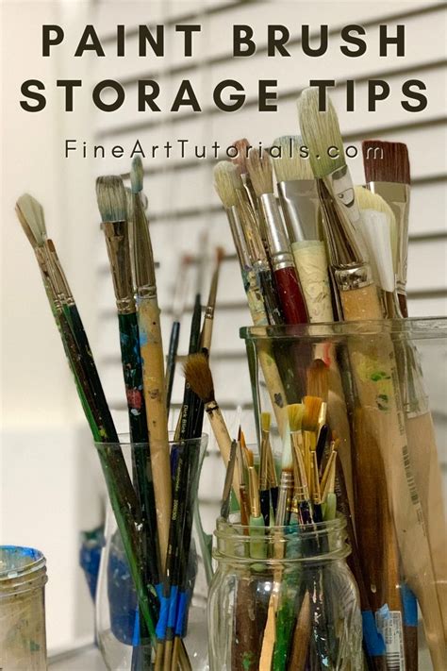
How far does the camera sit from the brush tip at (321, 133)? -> 75.5 centimeters
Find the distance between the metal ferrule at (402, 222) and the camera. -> 81.1 centimeters
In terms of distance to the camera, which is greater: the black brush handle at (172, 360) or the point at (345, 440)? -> the black brush handle at (172, 360)
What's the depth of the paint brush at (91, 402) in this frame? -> 79.7 centimeters
